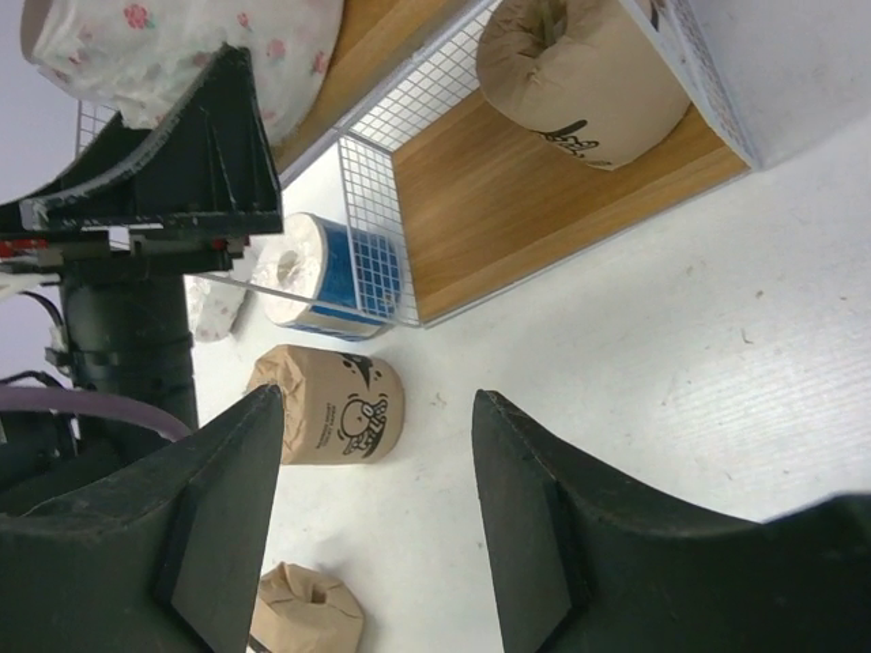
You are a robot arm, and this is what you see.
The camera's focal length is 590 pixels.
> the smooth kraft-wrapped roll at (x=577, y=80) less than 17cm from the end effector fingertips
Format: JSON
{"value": false}
